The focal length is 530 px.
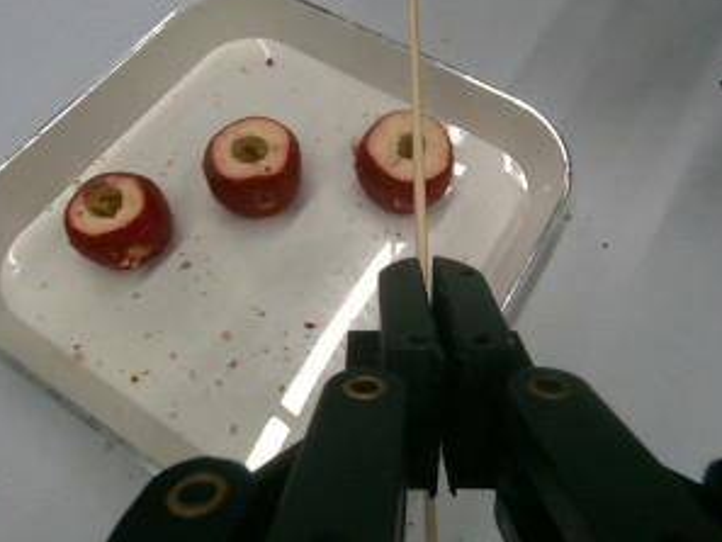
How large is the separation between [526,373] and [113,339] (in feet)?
0.41

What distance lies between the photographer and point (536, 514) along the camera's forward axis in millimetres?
65

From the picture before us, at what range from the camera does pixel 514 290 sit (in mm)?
144

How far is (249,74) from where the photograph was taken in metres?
0.20

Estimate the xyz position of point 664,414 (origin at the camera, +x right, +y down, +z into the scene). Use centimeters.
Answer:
(8.7, 4.1, 14.8)

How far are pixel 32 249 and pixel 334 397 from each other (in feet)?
0.47

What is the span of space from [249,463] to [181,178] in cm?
9.5

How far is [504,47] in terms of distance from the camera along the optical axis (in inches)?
8.23

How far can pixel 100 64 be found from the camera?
203mm

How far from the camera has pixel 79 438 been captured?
145 millimetres

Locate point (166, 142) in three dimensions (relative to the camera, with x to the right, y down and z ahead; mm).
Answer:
(-67, -45, 184)

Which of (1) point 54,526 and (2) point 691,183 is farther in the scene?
(2) point 691,183

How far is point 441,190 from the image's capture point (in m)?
0.16

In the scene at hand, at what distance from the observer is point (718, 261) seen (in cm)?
16.8

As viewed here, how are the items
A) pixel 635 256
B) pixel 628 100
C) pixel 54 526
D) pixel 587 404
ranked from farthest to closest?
1. pixel 628 100
2. pixel 635 256
3. pixel 54 526
4. pixel 587 404

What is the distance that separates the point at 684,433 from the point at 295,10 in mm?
188

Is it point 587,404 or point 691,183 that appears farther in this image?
point 691,183
